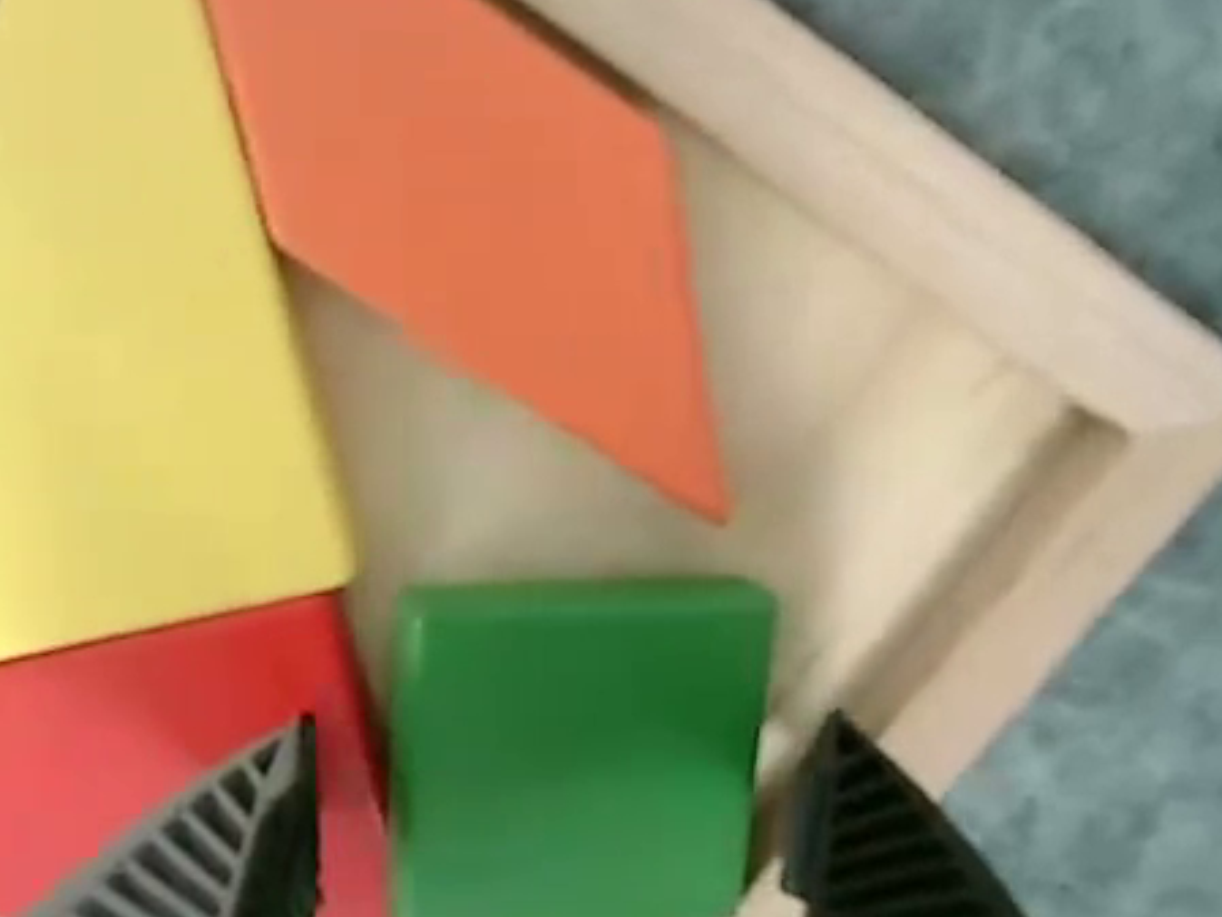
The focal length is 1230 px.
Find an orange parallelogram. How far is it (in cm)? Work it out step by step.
Pixel: (474, 216)
Edges: (396, 320), (576, 64)
Size in pixels = √((576 - 396)² + (320 - 64)²) = 313 px
True size ≈ 2.5 cm
Distance from the camera = focal length · true size / size in pixels = 1230 · 2.5 / 313 = 9.8 cm
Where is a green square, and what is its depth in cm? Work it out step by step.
Pixel: (578, 755)
Edges: (390, 770), (754, 763)
Size in pixels = √((754 - 390)² + (770 - 763)²) = 364 px
True size ≈ 3.6 cm
Distance from the camera = focal length · true size / size in pixels = 1230 · 3.6 / 364 = 12.2 cm
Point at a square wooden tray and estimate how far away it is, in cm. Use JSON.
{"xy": [989, 297], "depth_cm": 10.8}
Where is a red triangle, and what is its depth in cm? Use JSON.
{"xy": [63, 790], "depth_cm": 12.3}
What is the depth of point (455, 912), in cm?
12.2
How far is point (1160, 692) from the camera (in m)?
0.131
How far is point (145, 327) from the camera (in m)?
0.107
